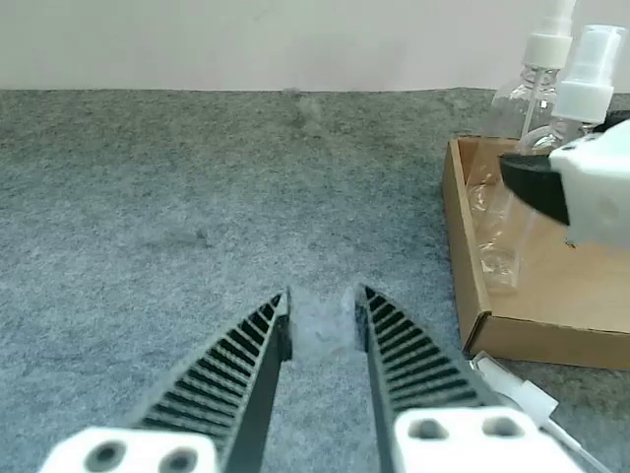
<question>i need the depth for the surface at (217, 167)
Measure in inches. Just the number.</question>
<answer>14.2</answer>
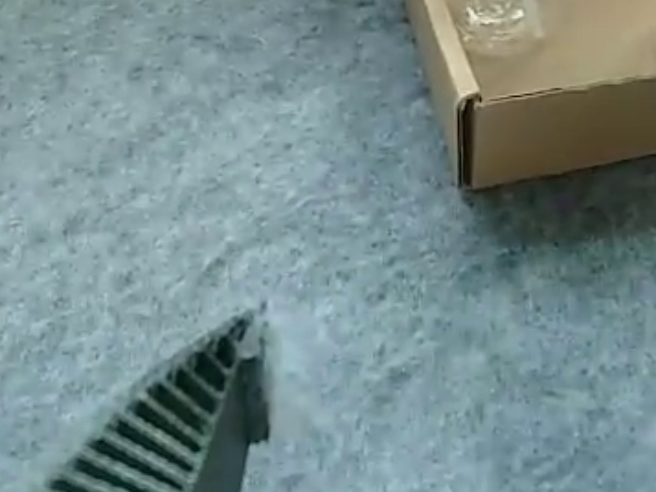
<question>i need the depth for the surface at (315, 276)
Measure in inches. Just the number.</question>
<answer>8.9</answer>
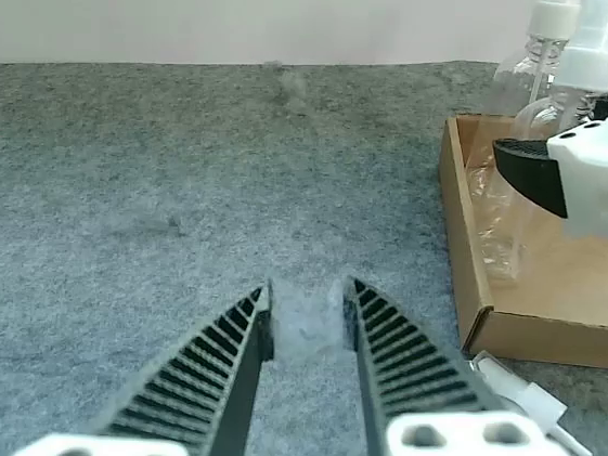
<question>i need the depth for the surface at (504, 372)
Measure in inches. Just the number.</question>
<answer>8.9</answer>
